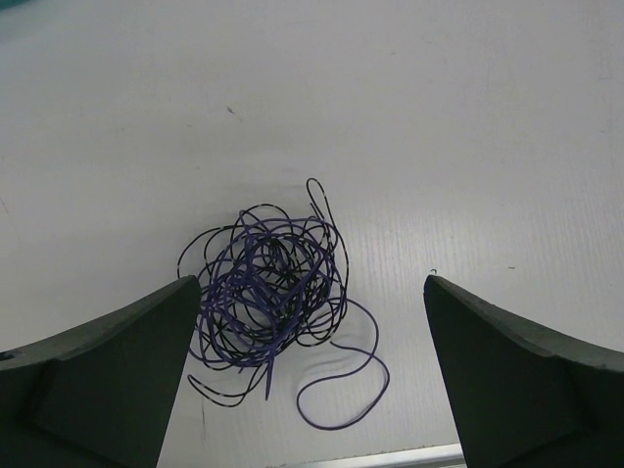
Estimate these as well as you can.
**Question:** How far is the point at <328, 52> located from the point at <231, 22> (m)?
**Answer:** roughly 0.078 m

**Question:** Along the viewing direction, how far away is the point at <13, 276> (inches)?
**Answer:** roughly 11.1 in

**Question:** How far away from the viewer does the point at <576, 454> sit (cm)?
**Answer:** roughly 6.6 cm

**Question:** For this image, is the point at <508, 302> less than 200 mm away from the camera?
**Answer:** no

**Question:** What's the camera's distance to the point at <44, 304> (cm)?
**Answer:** roughly 28.2 cm

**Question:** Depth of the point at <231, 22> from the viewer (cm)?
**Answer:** roughly 29.5 cm

